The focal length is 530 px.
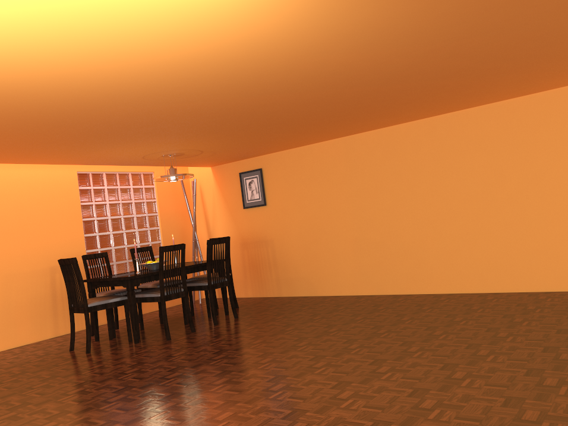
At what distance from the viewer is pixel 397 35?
2580 mm

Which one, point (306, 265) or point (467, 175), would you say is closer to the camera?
point (467, 175)

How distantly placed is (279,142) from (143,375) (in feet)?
9.51

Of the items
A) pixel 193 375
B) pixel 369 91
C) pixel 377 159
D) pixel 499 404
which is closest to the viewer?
pixel 499 404

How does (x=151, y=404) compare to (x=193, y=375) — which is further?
(x=193, y=375)

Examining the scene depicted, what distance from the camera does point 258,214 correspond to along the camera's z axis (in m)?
6.45

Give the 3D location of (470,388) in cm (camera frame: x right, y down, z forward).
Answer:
(86, 82, 246)

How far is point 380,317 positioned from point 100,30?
3172mm

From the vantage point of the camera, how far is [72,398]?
308cm

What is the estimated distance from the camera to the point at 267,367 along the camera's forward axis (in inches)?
128

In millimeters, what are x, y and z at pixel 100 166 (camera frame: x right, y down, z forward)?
(-2111, -532, 6029)

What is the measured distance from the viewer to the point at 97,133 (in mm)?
3975

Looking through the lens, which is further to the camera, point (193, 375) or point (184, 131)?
point (184, 131)

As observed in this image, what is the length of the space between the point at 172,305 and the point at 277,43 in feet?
15.8

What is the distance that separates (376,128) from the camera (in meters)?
5.40

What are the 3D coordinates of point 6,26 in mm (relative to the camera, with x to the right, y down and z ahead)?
(-1024, -688, 1929)

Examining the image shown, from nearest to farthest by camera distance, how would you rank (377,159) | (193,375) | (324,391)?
(324,391) → (193,375) → (377,159)

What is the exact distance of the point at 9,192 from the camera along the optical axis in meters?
5.17

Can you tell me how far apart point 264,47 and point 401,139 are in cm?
306

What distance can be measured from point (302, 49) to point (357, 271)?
346 centimetres

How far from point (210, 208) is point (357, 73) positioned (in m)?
4.06

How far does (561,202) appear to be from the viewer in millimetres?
4483

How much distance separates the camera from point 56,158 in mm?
4797
